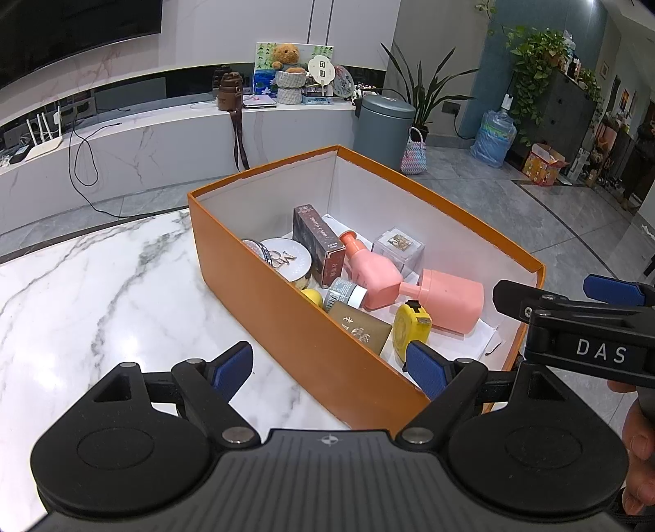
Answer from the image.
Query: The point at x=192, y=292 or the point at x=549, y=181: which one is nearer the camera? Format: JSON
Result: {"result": "point at x=192, y=292"}
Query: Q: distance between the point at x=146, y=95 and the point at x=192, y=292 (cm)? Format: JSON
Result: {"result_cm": 135.8}
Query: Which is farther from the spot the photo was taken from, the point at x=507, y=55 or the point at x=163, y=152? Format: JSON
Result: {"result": "point at x=507, y=55"}
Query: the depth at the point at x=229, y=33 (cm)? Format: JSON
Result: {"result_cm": 101.3}
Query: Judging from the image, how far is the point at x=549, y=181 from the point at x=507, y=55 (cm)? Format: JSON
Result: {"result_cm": 109.9}
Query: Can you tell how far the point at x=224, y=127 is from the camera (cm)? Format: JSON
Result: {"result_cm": 112.3}
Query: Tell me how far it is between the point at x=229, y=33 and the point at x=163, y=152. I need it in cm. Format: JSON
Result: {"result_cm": 63.0}
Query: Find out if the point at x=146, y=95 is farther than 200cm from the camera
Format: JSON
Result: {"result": false}
